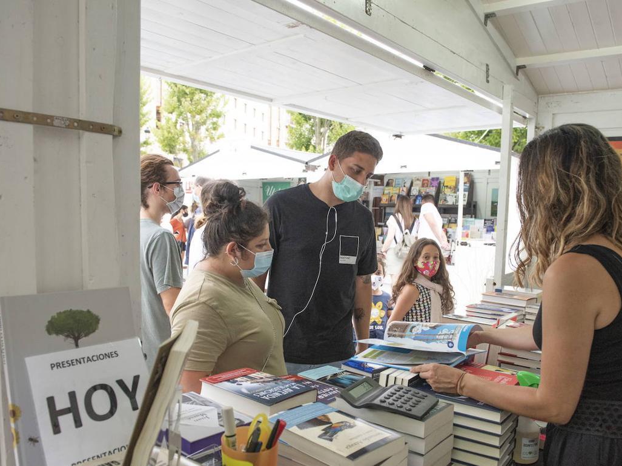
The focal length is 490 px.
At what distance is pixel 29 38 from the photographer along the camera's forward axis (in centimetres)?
99

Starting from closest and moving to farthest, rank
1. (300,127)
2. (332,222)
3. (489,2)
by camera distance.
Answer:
(332,222) < (489,2) < (300,127)

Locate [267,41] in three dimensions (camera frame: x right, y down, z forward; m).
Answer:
(-0.20, -0.88, 2.25)

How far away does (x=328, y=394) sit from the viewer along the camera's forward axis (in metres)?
1.27

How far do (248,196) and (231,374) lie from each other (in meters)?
6.75

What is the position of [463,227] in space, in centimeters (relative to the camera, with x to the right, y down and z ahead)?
(263, -9, 828)

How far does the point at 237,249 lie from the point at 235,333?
36cm

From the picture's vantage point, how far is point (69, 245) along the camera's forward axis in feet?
3.54

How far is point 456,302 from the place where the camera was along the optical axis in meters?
5.69

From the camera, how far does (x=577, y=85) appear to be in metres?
3.68

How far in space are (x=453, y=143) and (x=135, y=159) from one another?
4596mm

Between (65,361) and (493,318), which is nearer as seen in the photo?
(65,361)

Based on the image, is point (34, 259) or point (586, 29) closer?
point (34, 259)

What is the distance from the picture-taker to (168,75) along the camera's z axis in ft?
9.39

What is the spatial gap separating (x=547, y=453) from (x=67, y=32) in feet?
5.04

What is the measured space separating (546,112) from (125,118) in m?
3.70

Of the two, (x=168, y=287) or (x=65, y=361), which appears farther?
(x=168, y=287)

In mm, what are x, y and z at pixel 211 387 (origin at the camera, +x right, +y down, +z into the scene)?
(-250, 389, 1236)

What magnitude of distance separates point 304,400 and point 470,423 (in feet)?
1.43

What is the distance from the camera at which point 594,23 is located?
2956 mm

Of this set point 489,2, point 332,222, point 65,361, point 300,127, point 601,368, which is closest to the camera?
point 65,361

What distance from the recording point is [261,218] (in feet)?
6.58

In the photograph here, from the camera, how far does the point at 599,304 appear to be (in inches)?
43.2
